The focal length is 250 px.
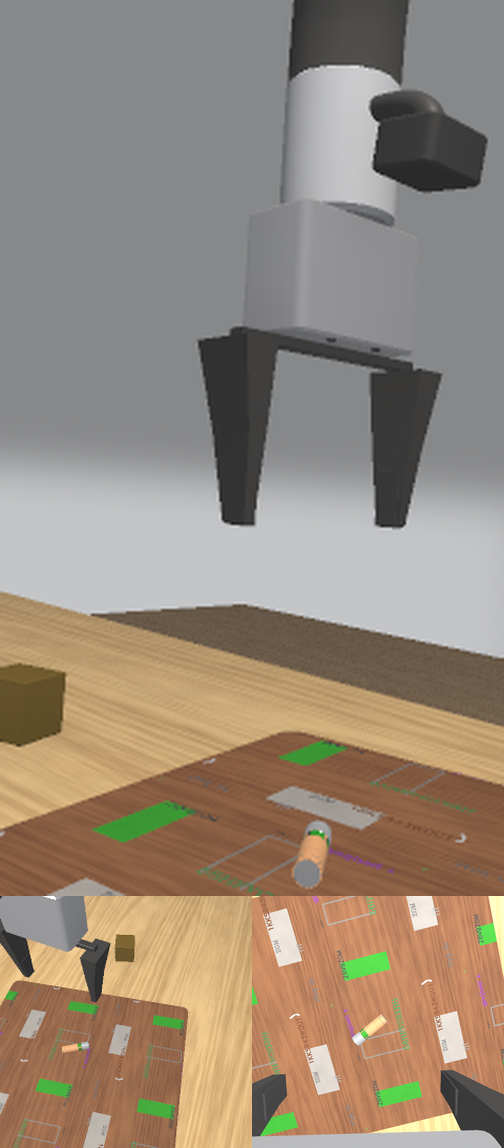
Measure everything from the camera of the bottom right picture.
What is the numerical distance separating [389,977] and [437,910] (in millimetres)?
104

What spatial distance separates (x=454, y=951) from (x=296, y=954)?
204 millimetres

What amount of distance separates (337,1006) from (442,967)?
14.7 centimetres

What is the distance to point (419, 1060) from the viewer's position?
345 millimetres

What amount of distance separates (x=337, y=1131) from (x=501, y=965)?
31.8cm

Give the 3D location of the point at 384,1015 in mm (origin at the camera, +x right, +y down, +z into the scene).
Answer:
(8, -8, 337)

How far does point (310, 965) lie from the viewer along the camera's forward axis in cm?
32.9

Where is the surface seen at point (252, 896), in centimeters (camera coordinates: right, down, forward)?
(-15.8, -15.8, 32.0)

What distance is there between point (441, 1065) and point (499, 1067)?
0.081 meters

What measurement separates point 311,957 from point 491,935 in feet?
0.762

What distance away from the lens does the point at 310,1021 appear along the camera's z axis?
0.339m

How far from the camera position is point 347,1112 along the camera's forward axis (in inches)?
14.01

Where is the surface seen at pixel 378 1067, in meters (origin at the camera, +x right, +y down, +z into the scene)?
(0.002, 0.063, 0.347)

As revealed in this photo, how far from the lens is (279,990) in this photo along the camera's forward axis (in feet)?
1.094

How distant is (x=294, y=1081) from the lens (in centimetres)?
35.0

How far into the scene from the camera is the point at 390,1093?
0.352 m

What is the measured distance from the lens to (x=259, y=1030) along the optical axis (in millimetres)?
341

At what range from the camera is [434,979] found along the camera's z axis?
33.0cm
